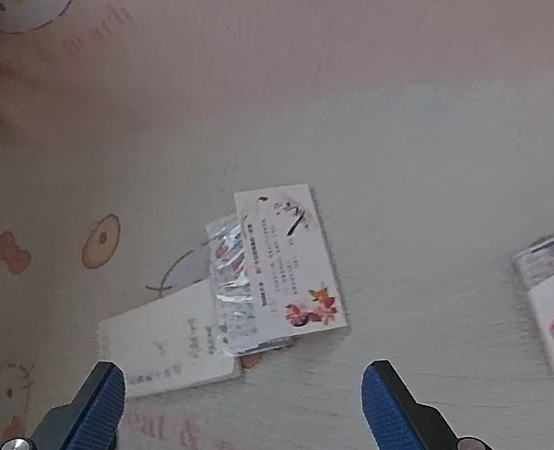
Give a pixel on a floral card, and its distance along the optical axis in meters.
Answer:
(291, 262), 0.269 meters

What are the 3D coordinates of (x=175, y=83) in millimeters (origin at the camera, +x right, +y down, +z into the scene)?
(-99, -145, 382)

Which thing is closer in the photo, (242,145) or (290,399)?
(290,399)

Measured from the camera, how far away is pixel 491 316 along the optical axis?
0.642ft

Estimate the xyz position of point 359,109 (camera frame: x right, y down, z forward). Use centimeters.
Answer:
(6.4, -9.0, 29.9)

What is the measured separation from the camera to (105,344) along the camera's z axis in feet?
1.05

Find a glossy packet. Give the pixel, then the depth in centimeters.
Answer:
[232, 289], 28.2 centimeters

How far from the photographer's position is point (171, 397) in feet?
0.87

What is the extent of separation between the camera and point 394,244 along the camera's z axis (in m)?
0.24

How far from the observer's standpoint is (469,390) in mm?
183

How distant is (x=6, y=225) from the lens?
0.49 metres

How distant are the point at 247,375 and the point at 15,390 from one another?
30.8 centimetres

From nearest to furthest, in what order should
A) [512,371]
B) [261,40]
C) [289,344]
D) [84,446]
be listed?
[84,446], [512,371], [289,344], [261,40]

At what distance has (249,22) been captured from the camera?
325mm

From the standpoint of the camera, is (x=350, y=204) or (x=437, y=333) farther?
(x=350, y=204)

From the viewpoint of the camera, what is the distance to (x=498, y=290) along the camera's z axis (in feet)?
0.66

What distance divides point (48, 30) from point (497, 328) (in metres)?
0.49

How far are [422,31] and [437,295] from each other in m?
0.22

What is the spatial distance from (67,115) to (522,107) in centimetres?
48.2
